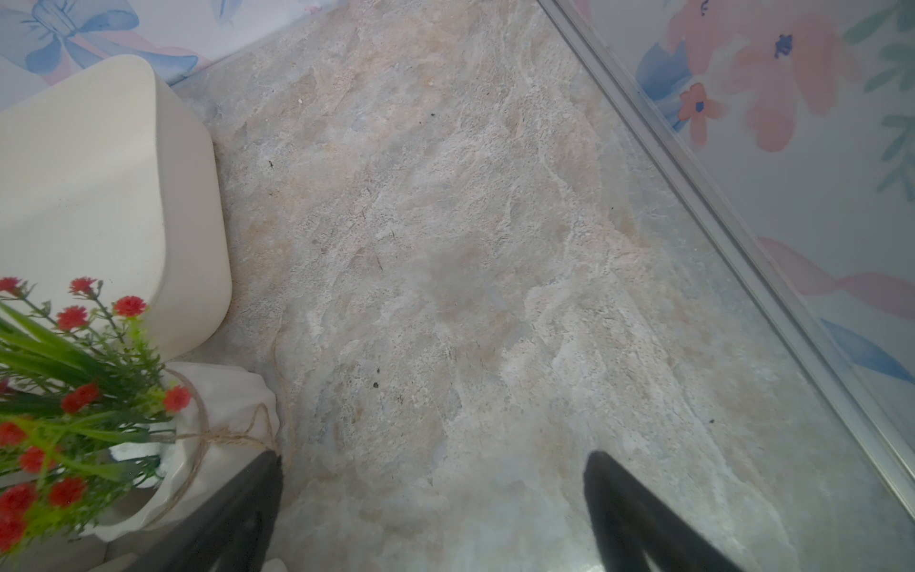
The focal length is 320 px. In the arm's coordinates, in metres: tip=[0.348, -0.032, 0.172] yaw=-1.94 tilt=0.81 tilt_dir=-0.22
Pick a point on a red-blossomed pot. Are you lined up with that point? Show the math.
Red-blossomed pot: at (218, 405)
Spot straight below the gripper: (474, 430)
Offset right in the picture ≈ -0.166 m
Offset up in the picture ≈ 0.016 m
Picture right, in the arm's axes = (cos(yaw), sin(yaw)) = (cos(-1.94), sin(-1.94)) = (-0.361, -0.933)
Picture up, in the arm's axes = (-sin(yaw), cos(yaw)) = (0.933, -0.361)
Move = offset right * picture right + offset up * picture up = -0.166 * (-0.361, -0.933) + 0.016 * (0.933, -0.361) = (0.075, 0.149) m
Target = tip + move = (0.348, -0.032) + (0.075, 0.149) = (0.423, 0.117) m
Length of the move = sqrt(0.075^2 + 0.149^2) = 0.167 m
Lined up (within 0.02 m)? 0.167 >= 0.02, so no
